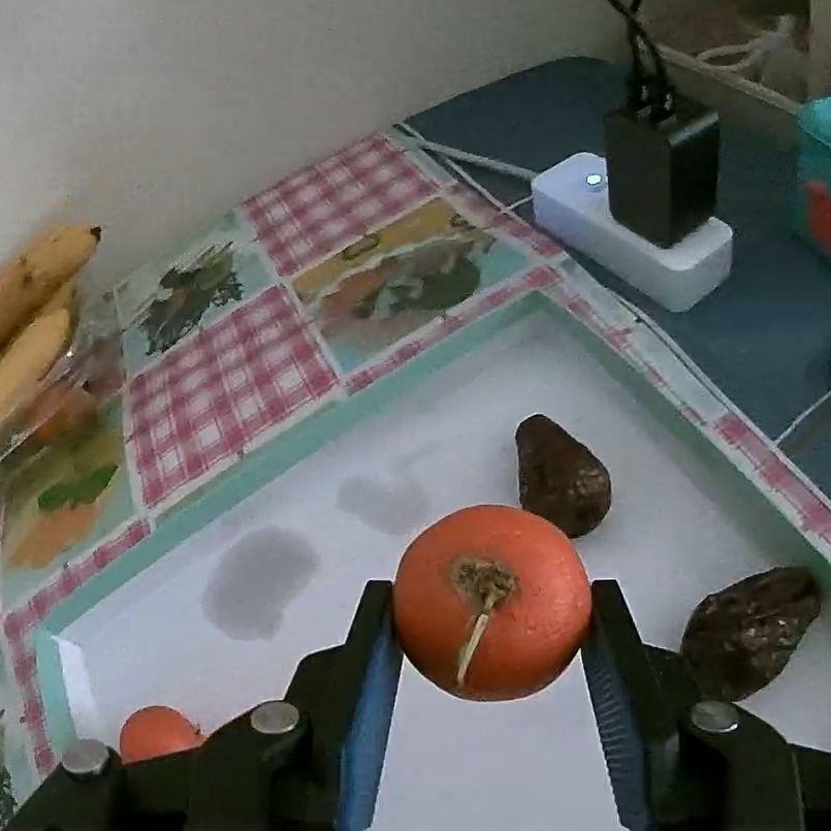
If the white power strip seen at <571, 195> must leave the photo by the nearest side, which way does it travel, left or right? right
With pixel rows counted downward from the top edge, which has the larger row number, the orange seen at <490, 605> or the white power strip seen at <571, 195>? the orange
Suppose you list the objects from nearest to farthest relative to the camera. Is the white power strip seen at <571, 195> listed earlier than the orange seen at <490, 605>? no
Would a student be correct in claiming the camera is closer to the white power strip seen at <571, 195> than to the orange seen at <490, 605>? no
